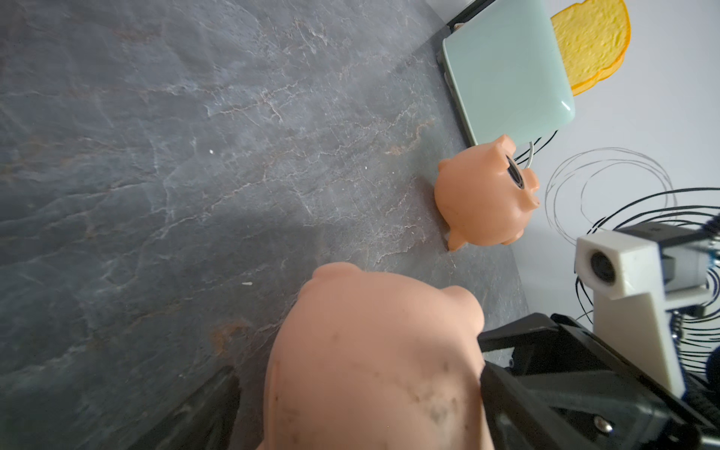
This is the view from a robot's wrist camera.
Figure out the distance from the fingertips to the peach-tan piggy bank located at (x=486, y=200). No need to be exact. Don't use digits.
Twenty-four centimetres.
